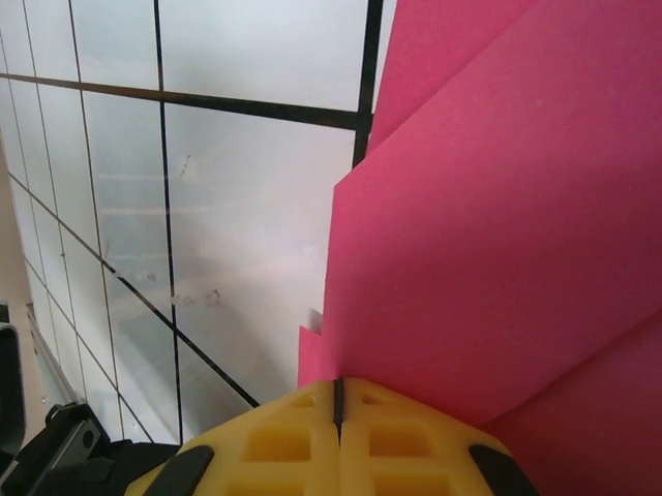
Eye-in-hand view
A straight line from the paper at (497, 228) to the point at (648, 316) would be 0.9 inches long.
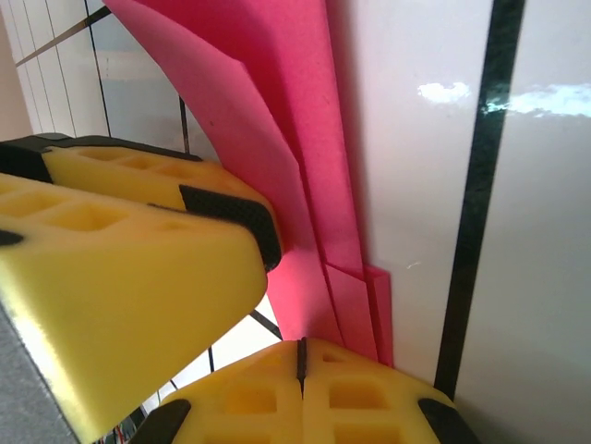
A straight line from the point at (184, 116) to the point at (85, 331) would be 3.4 inches long.
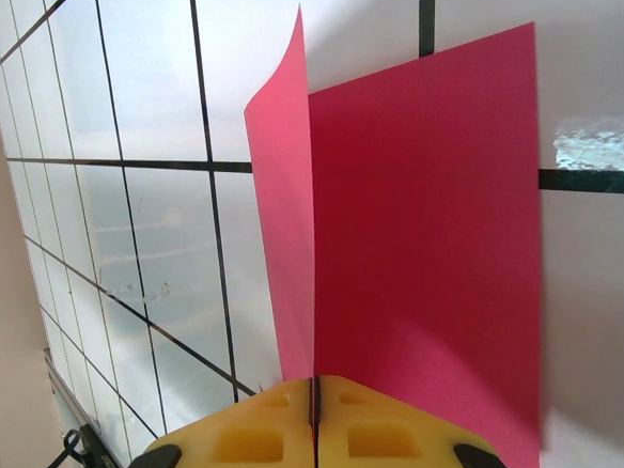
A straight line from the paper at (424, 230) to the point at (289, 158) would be 1.7 inches long.
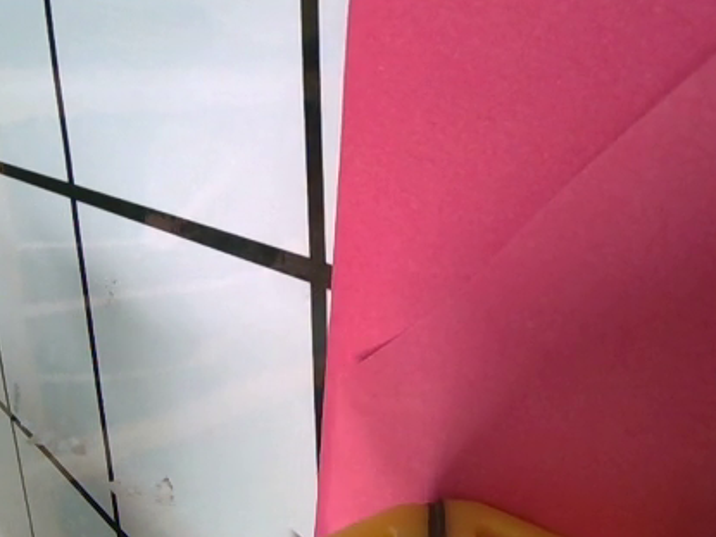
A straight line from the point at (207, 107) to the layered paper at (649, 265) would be 3.2 inches long.
